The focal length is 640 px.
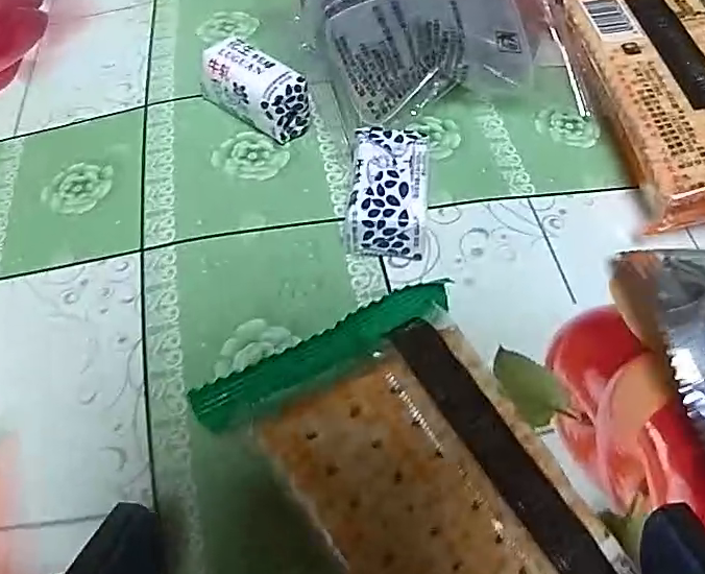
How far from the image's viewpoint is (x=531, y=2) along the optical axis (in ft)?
0.61

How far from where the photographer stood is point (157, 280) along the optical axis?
0.16 m

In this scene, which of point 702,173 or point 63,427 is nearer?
point 63,427

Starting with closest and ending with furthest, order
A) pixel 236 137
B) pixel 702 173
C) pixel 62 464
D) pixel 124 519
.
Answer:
pixel 124 519
pixel 62 464
pixel 702 173
pixel 236 137

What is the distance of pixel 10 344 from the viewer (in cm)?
14.4

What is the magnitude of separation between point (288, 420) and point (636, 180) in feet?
0.43

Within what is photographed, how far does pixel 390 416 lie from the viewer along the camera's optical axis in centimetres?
11.5

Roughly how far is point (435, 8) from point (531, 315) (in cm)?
9.0

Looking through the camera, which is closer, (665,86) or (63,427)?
(63,427)

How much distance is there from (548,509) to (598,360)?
0.185 feet

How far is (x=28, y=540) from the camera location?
11.8 centimetres

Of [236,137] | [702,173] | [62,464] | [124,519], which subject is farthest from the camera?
[236,137]

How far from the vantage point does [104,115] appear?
19.1 cm

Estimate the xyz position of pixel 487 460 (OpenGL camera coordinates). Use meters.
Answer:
(0.024, -0.031, -0.109)

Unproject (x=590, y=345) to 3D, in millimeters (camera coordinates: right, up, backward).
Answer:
(59, -14, -150)

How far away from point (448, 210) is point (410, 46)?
0.05 metres

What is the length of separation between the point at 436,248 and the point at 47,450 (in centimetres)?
10.7

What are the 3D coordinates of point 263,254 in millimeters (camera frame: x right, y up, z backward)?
(-23, 8, -161)

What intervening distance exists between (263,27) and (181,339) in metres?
0.13

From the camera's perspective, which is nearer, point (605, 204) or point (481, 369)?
point (481, 369)

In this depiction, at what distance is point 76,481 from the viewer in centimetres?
12.7

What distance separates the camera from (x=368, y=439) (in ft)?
0.37

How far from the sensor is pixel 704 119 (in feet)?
0.55
